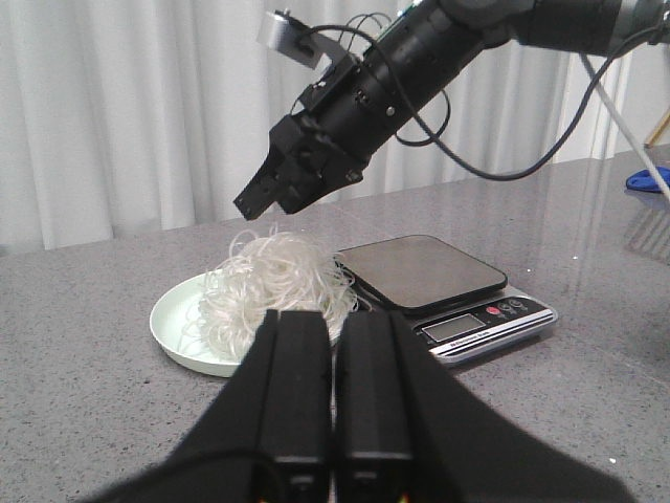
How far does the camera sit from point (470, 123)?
0.97 m

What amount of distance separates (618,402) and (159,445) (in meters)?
0.33

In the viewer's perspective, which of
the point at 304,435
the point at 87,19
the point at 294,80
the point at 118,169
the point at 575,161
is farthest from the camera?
the point at 575,161

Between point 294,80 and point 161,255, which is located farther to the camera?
point 294,80

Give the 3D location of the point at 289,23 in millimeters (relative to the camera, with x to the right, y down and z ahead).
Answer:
(-30, -134, 338)

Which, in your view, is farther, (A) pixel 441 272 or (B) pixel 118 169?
(B) pixel 118 169

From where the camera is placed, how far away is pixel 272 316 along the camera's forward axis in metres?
0.11

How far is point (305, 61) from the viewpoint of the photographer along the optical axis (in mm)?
365

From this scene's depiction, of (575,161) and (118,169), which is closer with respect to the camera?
(118,169)

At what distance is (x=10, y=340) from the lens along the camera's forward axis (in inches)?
18.17

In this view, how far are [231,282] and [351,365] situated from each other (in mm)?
347

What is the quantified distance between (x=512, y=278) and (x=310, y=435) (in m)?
0.55

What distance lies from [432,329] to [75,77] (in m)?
0.51

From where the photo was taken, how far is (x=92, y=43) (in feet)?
2.04

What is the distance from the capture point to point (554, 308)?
1.699 ft

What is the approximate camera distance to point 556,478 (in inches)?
2.40

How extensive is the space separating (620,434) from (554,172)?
76.7cm

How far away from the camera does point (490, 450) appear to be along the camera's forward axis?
6.6cm

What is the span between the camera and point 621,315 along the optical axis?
505 mm

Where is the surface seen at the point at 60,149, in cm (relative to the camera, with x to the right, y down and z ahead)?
(-33.4, -9.5, 62.7)

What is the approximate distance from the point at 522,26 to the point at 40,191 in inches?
22.38

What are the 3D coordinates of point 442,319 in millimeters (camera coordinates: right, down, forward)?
(94, 80, 454)

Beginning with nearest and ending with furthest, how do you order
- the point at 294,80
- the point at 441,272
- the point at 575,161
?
the point at 441,272, the point at 294,80, the point at 575,161
